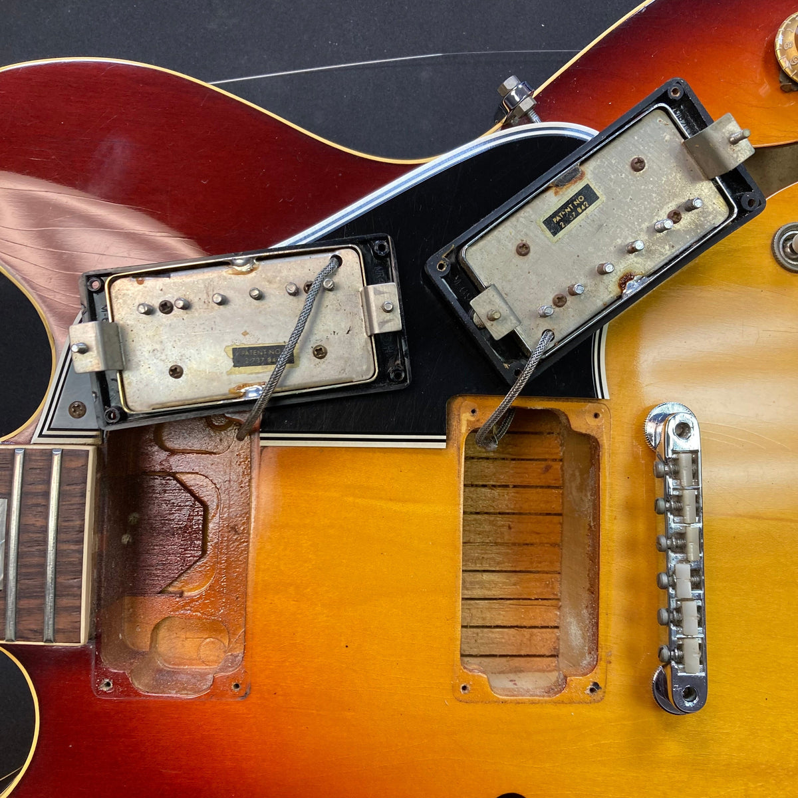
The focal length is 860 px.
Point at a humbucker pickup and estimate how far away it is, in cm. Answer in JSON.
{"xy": [239, 331], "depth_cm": 23.5}
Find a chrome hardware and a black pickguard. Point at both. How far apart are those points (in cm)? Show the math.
Chrome hardware: pixel (679, 558), depth ≈ 24.5 cm
Black pickguard: pixel (428, 312), depth ≈ 25.2 cm
Offset across the image ≈ 10.0 cm
Depth offset = 25.2 − 24.5 = 0.7 cm
Total distance = √(offset across the image² + depth offset²) = √(10.0² + 0.7²) = 10.0 cm
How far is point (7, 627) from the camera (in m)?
0.240
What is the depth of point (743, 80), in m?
0.271
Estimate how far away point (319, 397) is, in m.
0.243
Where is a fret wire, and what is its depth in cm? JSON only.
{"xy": [52, 545], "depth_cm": 24.0}
